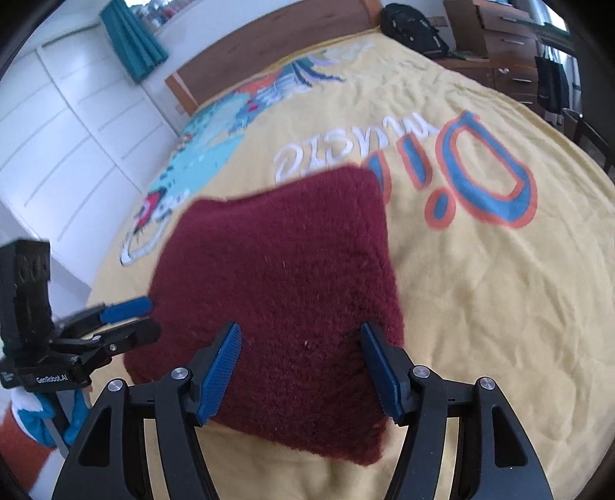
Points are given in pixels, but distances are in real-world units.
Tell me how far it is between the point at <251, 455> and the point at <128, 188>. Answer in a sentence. The direct distance between the point at <251, 455> and the point at <128, 188> works out to 160.2 cm.
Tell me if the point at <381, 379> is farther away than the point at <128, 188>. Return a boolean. False
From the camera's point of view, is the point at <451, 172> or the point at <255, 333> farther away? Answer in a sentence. Of the point at <255, 333> and the point at <451, 172>, the one farther from the camera is the point at <451, 172>.
